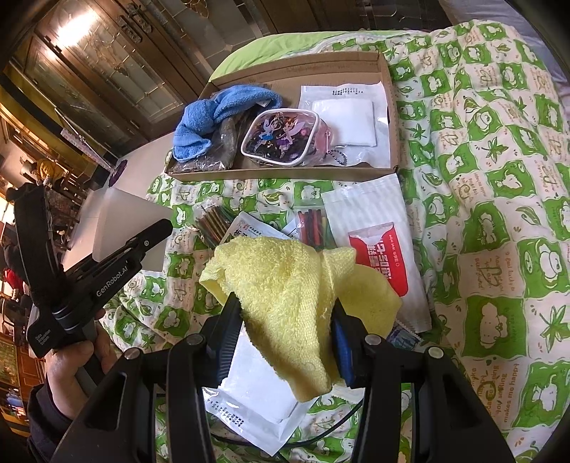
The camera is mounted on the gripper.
Which is the more faraway one, the tray at column 285, row 175 or the red-and-white pouch at column 378, row 249? -> The tray sits farther back.
Using depth, how far is the white packet at column 257, row 402 from the surface at column 378, row 218? Give it in metres. -> Close to 0.196 metres.
Tell me the distance from the viewpoint to the surface at column 323, row 303. Give it in metres. -> 0.096 metres or so.
What's the camera's distance to the surface at column 200, row 91? Give it in metres. -> 1.088 metres or so.
Do you think the yellow towel at column 285, row 285 or the white packet at column 257, row 402 is closer to the camera? -> The yellow towel is closer.
how about the surface at column 147, row 238, is it farther than 0.24 metres from the camera -> no
How far are the tray at column 285, row 175 and the yellow towel at column 285, row 285 from each other? Give it in metres. -> I'd say 0.158 metres.
What's the depth to the surface at column 378, row 218? Give it in metres. -> I'd say 0.171 metres.
